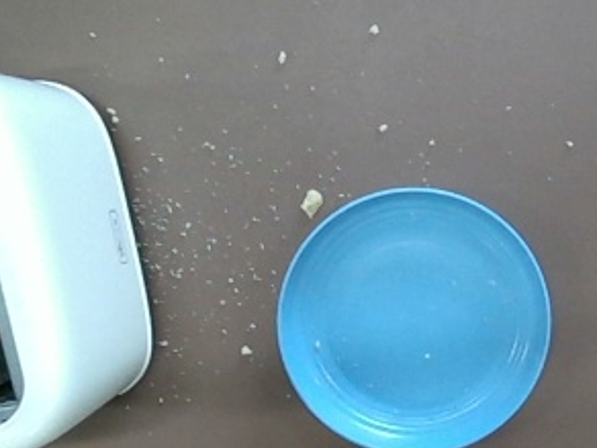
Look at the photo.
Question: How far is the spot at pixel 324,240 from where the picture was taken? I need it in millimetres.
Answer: 575 millimetres

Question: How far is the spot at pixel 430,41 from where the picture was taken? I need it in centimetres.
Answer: 57.3 centimetres

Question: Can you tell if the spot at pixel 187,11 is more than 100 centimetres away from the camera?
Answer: no

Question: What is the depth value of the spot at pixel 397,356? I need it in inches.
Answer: 23.1 inches

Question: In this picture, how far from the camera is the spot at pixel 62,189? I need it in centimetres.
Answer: 49.6 centimetres

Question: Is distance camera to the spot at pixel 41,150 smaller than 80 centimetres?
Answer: yes

